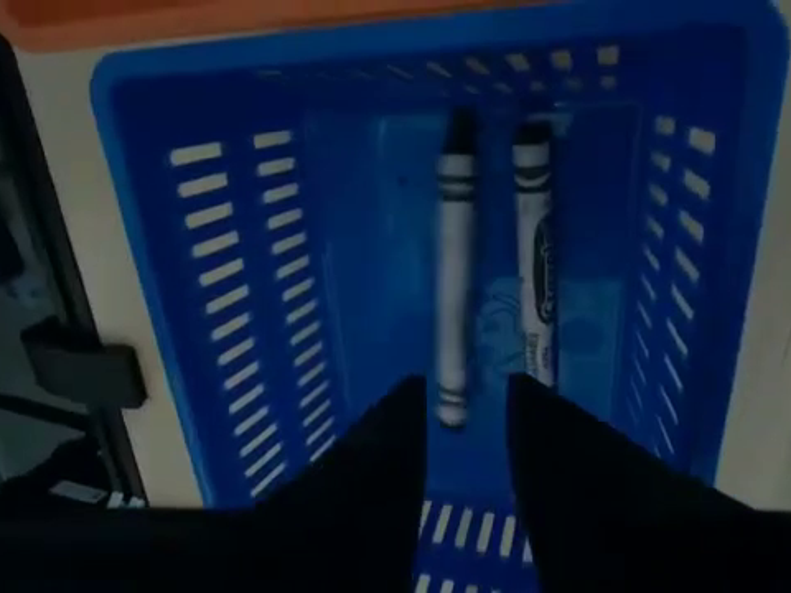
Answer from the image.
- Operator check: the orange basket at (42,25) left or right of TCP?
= left
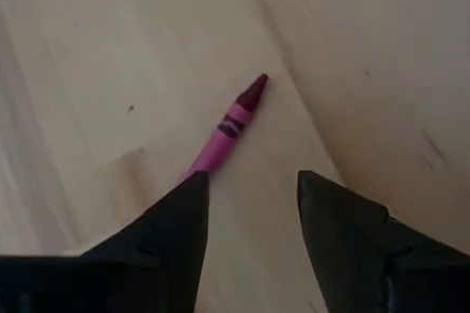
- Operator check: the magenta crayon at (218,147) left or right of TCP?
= left
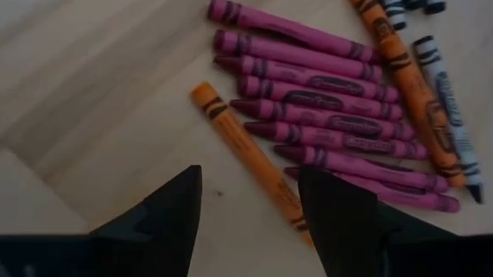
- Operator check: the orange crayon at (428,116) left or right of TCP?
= right
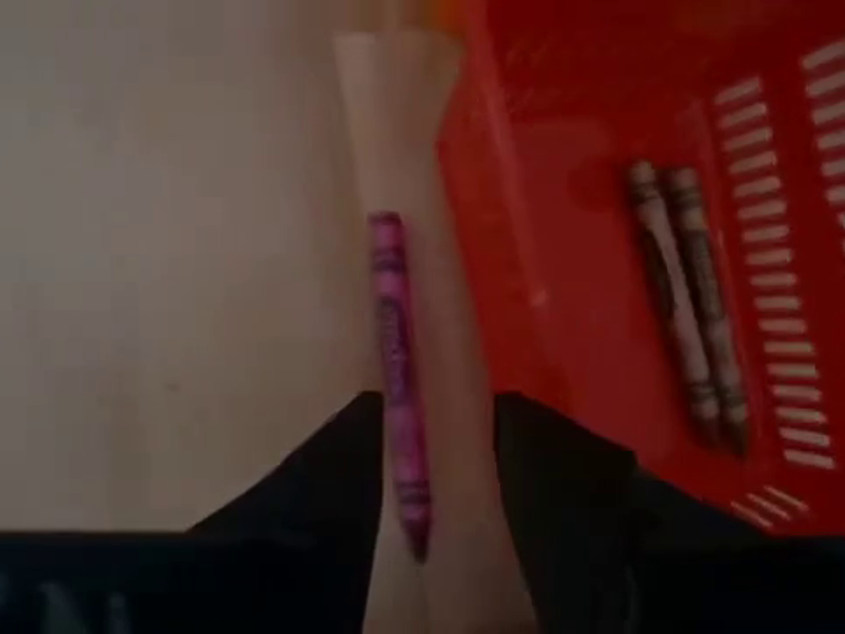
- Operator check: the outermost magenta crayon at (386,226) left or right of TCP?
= left
